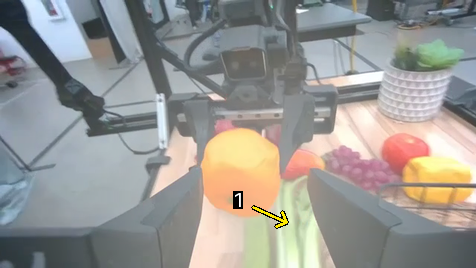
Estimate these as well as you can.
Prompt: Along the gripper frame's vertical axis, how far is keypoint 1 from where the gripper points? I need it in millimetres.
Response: 201mm down.

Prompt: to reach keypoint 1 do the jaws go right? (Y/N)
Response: Y.

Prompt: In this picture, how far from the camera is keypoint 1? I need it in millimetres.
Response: About 370mm.

